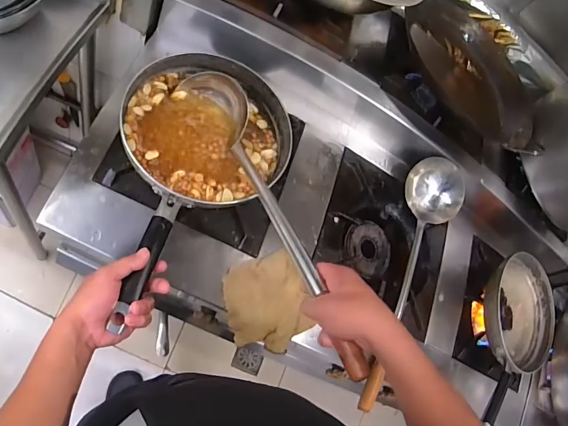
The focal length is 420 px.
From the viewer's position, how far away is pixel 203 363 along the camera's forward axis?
4.365 ft

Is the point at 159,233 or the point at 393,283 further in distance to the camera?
the point at 393,283

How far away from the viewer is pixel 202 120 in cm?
67.8

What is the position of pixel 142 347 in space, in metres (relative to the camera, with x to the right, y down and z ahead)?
(-0.496, 0.478, 1.367)

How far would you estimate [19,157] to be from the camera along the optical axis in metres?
1.03

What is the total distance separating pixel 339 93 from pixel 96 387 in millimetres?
1126

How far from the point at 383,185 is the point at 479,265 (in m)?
0.32

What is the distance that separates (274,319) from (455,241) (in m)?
0.52

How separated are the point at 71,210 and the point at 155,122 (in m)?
0.20

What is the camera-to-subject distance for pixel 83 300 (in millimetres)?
434

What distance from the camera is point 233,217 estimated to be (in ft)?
2.33

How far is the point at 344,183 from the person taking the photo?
0.85 metres

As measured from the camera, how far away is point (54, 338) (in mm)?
402

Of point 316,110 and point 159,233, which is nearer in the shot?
point 159,233

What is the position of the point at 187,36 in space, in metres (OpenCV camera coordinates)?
(-0.191, -0.386, 0.826)

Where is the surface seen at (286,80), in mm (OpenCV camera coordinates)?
(13, -285, 873)

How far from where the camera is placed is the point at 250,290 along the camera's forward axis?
0.67 metres

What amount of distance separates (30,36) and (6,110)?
0.580 feet

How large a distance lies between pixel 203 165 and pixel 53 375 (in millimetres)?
396

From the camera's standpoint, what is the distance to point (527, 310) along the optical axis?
929 mm
